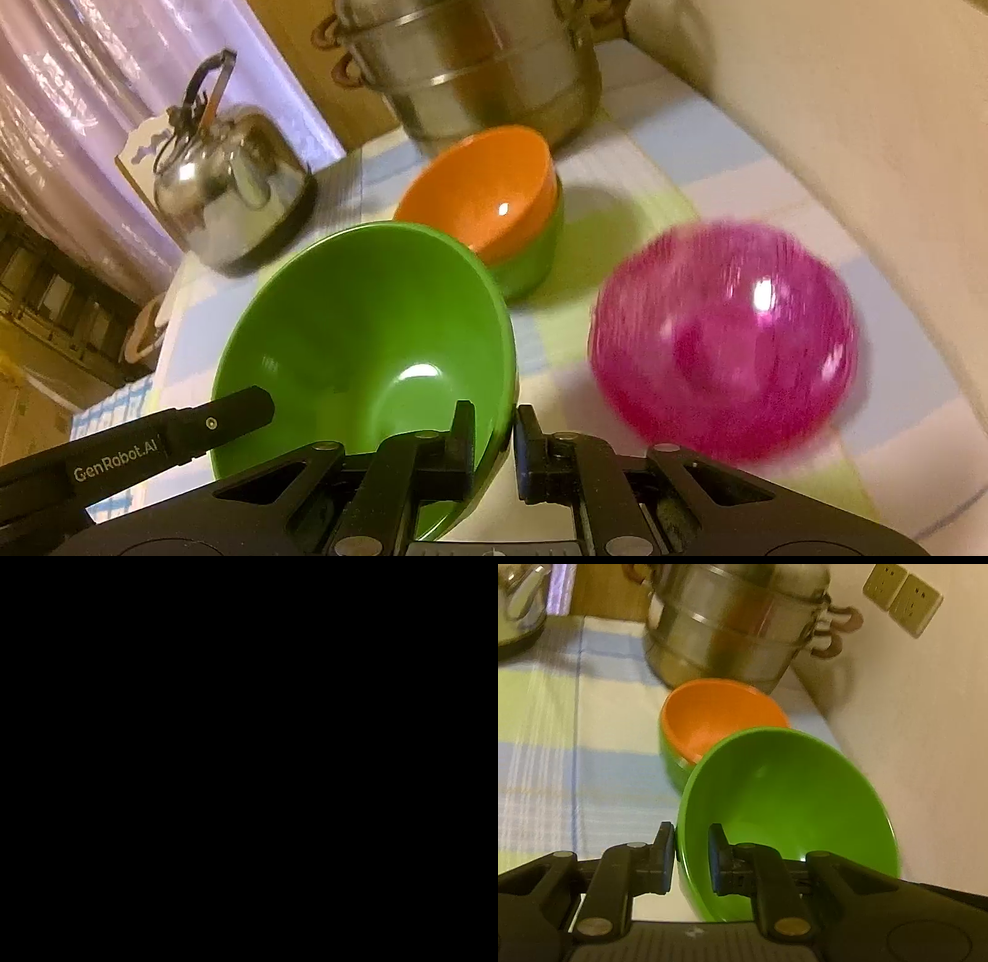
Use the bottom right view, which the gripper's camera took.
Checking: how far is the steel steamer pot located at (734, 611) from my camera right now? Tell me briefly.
About 41.0 cm from the camera.

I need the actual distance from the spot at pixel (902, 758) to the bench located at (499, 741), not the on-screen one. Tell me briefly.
58.3 cm or so.

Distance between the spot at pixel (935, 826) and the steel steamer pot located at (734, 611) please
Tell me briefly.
~42.3 cm

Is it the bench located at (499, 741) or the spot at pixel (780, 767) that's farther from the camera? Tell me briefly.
That's the bench located at (499, 741).

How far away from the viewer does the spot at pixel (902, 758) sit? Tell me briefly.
51.2 cm or so.

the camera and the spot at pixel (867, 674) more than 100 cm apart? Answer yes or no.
no

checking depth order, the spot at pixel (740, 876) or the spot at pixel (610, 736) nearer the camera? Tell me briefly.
That's the spot at pixel (740, 876).

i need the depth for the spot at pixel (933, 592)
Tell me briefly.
Roughly 43.0 cm from the viewpoint.

